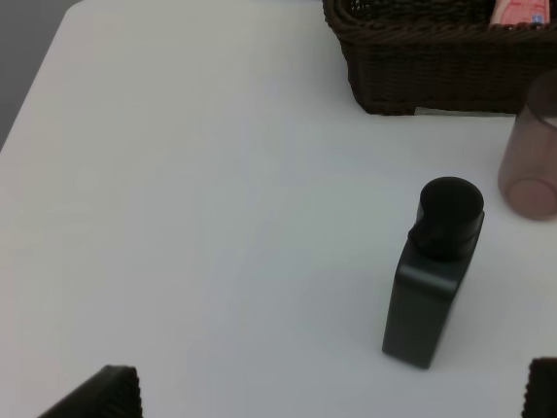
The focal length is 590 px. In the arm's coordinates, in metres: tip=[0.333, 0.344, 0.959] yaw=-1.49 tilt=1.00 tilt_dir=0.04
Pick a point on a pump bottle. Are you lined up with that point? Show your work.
Pump bottle: at (433, 282)
Where the gripper would land, going straight down: below the picture
Gap right in the picture ~ 0.070 m
Gap up in the picture ~ 0.111 m
Picture right, in the arm's axes = (cos(yaw), sin(yaw)) = (cos(-1.49), sin(-1.49)) = (0.081, -0.997)
Picture up, in the arm's axes = (-sin(yaw), cos(yaw)) = (0.997, 0.081)
Move = gap right * picture right + gap up * picture up = 0.070 * (0.081, -0.997) + 0.111 * (0.997, 0.081) = (0.116, -0.061) m
Goal = tip + move = (0.333, 0.344) + (0.116, -0.061) = (0.449, 0.283) m
Distance to move = sqrt(0.116**2 + (-0.061)**2) = 0.131 m
Lined up (within 0.02 m)? 0.131 >= 0.02, so no
